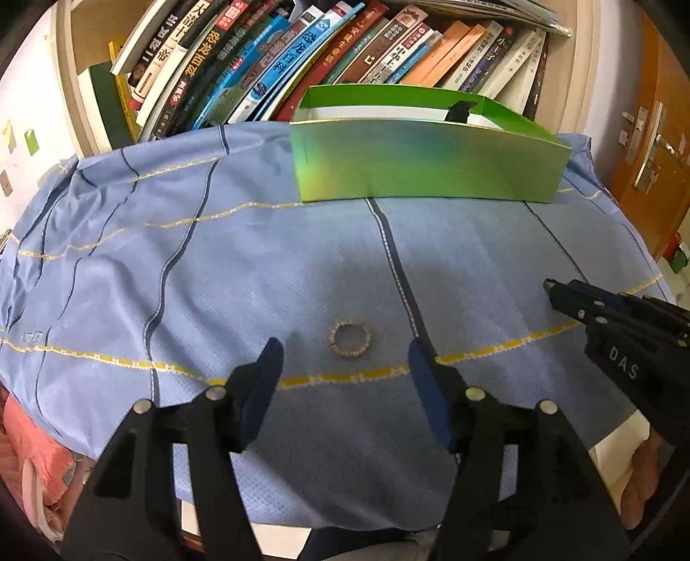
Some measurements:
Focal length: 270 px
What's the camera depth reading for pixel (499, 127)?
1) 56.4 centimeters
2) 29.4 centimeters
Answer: 2
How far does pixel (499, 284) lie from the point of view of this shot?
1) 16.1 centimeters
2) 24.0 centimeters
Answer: 1
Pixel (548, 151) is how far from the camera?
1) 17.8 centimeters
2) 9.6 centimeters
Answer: 1
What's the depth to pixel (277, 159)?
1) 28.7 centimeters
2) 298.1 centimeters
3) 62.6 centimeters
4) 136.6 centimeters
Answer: 1
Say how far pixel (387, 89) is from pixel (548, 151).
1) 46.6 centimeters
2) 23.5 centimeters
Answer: 2
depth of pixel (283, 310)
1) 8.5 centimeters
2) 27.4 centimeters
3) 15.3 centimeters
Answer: 3
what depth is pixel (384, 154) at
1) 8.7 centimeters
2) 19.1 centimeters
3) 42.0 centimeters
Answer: 2
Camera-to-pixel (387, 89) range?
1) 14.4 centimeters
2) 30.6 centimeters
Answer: 2
